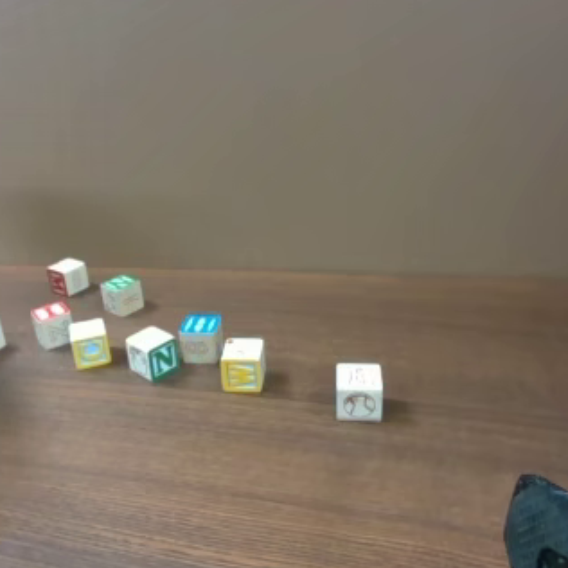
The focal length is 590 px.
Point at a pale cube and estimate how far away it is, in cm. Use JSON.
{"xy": [358, 376], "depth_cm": 39.8}
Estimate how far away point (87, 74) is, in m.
0.613
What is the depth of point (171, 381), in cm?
46.5
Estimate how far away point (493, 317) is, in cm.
51.5
